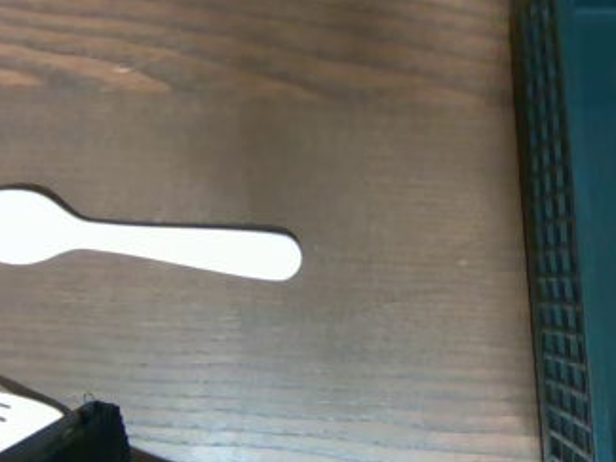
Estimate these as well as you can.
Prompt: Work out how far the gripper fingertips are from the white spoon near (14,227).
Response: 25.5 centimetres.

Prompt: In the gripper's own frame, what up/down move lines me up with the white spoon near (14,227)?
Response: 5.8 centimetres down.

